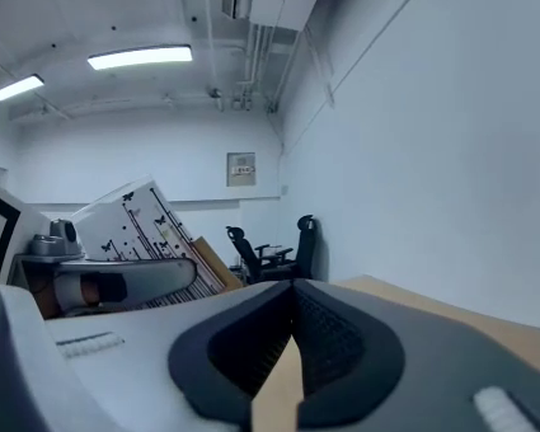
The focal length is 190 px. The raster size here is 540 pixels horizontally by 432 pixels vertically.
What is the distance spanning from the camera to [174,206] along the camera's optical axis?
2932 mm

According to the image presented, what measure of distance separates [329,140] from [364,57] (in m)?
0.699

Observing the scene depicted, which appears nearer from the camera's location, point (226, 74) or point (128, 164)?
point (226, 74)

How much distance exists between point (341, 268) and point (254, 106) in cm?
288.6

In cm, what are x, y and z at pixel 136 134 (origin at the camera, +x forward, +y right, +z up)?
(272.7, -224.6, 126.9)

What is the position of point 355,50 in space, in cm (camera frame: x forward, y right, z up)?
(91.0, 54.0, 108.9)

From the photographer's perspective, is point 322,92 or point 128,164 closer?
point 322,92

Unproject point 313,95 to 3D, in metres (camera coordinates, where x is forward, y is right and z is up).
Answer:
(1.667, 0.414, 1.203)

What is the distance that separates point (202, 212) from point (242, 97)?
6.255 feet

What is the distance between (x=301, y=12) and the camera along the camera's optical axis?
104.1cm

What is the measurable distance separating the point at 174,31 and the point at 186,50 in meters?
0.597

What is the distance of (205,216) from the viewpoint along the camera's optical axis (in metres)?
3.009

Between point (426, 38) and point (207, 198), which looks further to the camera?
point (207, 198)

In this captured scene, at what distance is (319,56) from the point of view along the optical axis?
1.466m

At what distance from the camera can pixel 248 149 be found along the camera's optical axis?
300.8 centimetres

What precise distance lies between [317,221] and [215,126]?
230.2 cm

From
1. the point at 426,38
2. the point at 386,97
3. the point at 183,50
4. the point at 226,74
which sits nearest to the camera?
the point at 426,38

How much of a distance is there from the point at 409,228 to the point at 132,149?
367.8 cm

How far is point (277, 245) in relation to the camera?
3.085m

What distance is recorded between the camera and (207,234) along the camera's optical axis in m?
3.025

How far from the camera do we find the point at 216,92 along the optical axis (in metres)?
2.250

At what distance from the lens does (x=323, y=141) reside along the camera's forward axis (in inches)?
62.11

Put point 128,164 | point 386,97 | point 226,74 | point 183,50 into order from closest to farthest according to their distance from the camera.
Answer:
1. point 386,97
2. point 183,50
3. point 226,74
4. point 128,164
